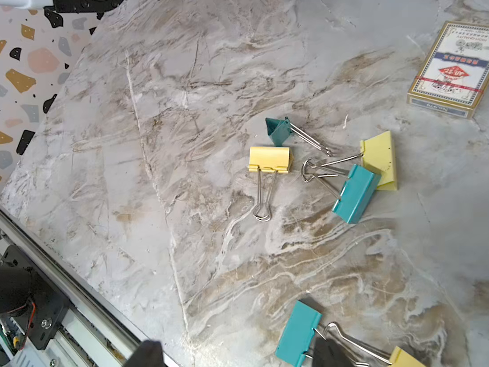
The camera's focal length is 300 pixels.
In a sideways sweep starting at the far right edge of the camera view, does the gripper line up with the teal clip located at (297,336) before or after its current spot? Before
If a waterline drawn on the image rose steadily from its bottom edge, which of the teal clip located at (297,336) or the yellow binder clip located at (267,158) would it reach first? The teal clip
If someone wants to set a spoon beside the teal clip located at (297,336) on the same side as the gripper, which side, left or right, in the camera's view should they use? Left
